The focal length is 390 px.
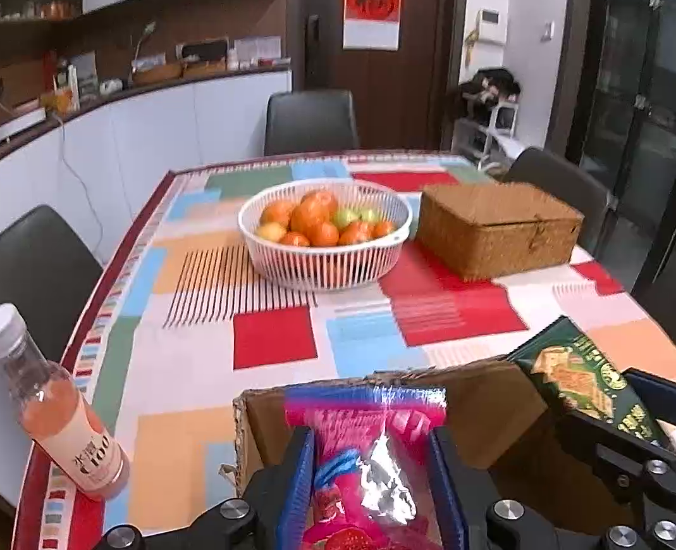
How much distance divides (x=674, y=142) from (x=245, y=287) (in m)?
1.614

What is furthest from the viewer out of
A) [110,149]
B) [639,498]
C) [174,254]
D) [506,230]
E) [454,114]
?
[454,114]

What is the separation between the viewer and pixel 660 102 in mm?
1060

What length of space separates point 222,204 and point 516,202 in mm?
588

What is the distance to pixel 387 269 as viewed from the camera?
560 millimetres

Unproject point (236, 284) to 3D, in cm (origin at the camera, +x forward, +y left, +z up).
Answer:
(55.2, 14.6, -1.1)

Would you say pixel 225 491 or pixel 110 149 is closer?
pixel 225 491

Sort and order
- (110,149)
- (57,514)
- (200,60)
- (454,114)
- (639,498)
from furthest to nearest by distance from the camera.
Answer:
(454,114) > (200,60) > (110,149) > (57,514) > (639,498)

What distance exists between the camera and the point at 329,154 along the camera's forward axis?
112.1 centimetres

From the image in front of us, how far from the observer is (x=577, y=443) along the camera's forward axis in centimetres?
11.3

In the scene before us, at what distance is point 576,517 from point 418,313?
1.029ft

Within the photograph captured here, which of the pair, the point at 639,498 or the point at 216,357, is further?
the point at 216,357

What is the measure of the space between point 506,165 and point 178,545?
2188mm

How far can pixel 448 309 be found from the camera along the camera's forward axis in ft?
1.621

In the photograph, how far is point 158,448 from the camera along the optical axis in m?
0.326

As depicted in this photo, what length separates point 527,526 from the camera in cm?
5.8

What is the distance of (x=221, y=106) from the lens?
171.5cm

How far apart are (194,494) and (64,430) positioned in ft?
0.424

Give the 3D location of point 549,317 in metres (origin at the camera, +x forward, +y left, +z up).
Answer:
(0.484, -0.294, -0.051)

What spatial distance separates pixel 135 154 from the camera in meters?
1.729

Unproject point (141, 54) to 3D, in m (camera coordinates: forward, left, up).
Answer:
(1.683, 1.071, 1.238)

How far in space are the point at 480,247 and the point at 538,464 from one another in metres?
0.321

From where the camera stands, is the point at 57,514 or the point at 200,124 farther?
the point at 200,124
